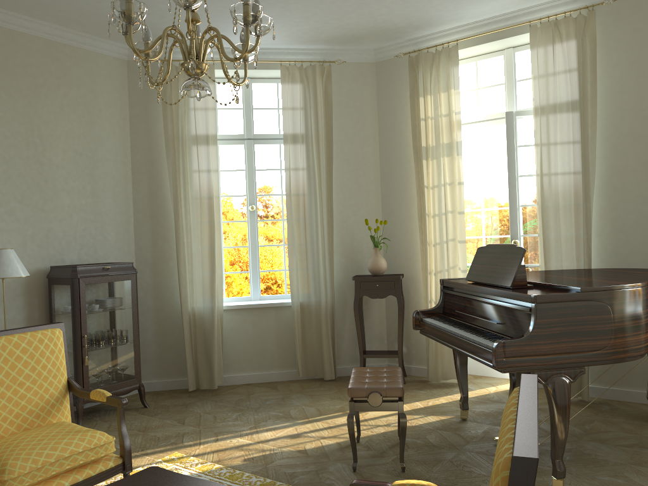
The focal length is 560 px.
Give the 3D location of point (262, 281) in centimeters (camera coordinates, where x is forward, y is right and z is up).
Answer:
(643, -71, -44)

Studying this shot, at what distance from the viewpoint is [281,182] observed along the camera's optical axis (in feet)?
21.2

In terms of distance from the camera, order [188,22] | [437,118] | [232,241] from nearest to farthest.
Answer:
[188,22]
[437,118]
[232,241]

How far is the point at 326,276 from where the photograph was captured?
6.01m

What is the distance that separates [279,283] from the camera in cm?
645

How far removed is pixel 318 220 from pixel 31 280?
2796 millimetres

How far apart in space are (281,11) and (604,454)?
173 inches

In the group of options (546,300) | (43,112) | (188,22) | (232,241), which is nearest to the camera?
(188,22)

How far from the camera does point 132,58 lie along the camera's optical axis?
5889 millimetres

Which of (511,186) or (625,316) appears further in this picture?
(511,186)

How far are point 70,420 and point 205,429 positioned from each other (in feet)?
4.98

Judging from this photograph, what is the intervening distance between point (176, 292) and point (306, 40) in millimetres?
2979

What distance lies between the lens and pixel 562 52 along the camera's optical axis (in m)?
5.00

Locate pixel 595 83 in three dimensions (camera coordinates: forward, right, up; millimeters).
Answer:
(4836, 2342, 1377)

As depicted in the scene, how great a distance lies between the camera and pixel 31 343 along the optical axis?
10.3ft

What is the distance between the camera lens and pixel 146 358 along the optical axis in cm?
592

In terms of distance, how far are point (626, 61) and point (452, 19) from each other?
160 centimetres

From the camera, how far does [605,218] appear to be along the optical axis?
4976mm

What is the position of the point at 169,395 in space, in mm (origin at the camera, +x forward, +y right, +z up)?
(5729, -1573, -1554)

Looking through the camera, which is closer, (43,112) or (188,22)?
(188,22)

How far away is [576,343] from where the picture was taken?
3195mm

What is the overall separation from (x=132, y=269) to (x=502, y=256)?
333 centimetres
